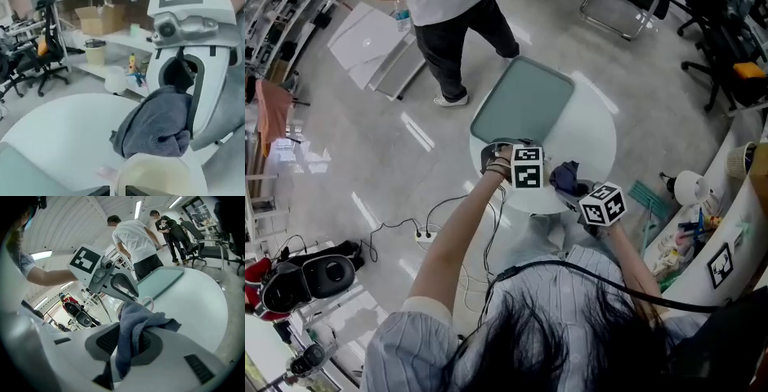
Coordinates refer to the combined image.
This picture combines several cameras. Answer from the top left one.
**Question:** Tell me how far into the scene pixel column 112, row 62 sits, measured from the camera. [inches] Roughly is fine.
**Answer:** Approximately 58 in.

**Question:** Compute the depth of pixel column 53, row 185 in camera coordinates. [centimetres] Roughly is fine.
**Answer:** Approximately 13 cm.

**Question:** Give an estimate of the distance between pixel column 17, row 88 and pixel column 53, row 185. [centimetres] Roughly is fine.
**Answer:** Approximately 199 cm.

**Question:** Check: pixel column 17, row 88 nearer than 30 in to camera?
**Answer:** No.

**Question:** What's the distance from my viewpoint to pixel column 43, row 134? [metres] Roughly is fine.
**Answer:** Approximately 0.21 m.

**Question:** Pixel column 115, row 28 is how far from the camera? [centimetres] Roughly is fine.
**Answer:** Approximately 102 cm.

